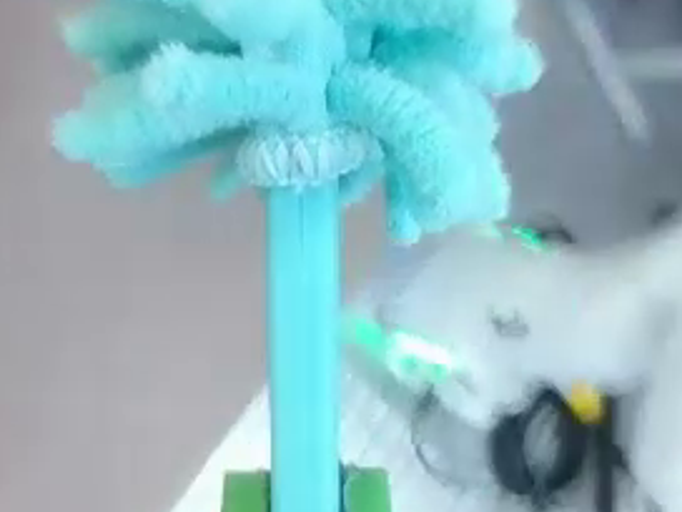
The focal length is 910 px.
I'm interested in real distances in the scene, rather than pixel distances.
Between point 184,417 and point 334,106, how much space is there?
0.506m

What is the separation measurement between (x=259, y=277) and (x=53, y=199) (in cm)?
15.6

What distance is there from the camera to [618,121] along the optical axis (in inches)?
85.56

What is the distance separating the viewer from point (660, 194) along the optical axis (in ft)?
7.546

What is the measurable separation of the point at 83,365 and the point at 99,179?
0.116 meters

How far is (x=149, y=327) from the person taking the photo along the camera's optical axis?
57.5cm

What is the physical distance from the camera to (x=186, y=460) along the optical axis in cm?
60.0

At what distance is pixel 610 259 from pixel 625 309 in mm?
46

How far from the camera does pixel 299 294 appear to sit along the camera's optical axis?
0.122 m

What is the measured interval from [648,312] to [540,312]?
3.86 inches

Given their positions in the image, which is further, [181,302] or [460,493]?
[460,493]

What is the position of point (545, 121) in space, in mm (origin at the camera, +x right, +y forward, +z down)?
(463, 2016, -305)

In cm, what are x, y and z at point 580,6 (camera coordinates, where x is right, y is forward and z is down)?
(56.6, 204.8, -58.9)

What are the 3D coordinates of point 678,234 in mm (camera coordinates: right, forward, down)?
(253, 652, -18)

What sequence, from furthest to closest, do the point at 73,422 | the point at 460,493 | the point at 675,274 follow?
1. the point at 460,493
2. the point at 675,274
3. the point at 73,422

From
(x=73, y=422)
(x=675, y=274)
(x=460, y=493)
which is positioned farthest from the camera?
(x=460, y=493)

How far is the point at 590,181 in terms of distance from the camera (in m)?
2.127

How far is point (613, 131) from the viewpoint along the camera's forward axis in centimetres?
216.8

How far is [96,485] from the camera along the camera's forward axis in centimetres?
56.3

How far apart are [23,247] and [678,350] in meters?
0.446

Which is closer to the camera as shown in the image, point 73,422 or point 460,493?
point 73,422

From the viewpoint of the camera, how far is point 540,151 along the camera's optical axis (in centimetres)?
201.4
